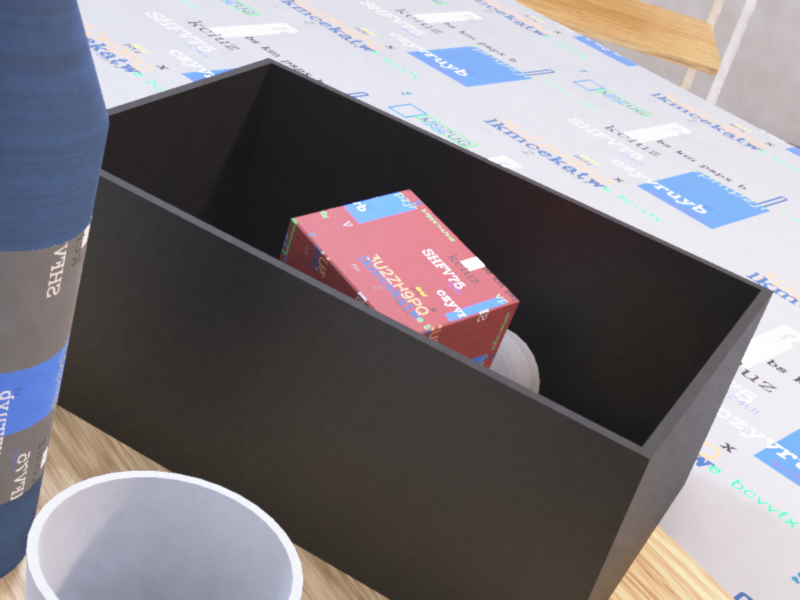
> distance from camera to the spot at (327, 408) in inches?
22.5 in
> Can you tell how far the spot at (218, 396) is from the camera in inches?
23.5 in
> Checking: how far is the spot at (534, 99) from my camera right now in inches?
47.8 in
> What's the depth of the spot at (760, 17) in this frame in inches?
150.7 in
> The spot at (484, 527) and the spot at (263, 161): distance in inches?
12.1 in
